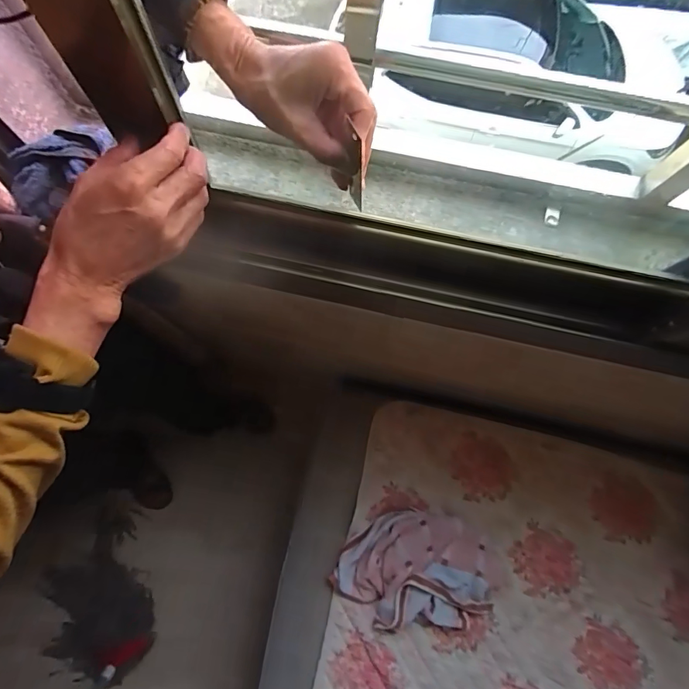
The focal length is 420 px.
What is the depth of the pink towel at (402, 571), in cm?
79.9
